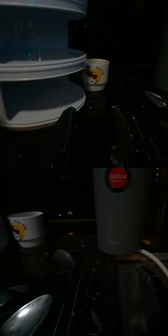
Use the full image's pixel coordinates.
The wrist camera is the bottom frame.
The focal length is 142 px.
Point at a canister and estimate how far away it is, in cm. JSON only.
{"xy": [120, 210], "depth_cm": 27.5}
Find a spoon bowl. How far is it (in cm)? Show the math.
Pixel: (25, 317)
Endpoints: (18, 309), (36, 329)
Apparent size = sqrt((36 - 18)^2 + (329 - 309)^2) = 27 px
Physical size: about 3.0 cm
Distance = focal length * physical size / apparent size = 142 * 3.0 / 27 = 15.8 cm
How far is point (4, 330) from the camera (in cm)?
14.1
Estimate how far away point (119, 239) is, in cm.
30.2
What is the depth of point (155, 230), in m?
0.354
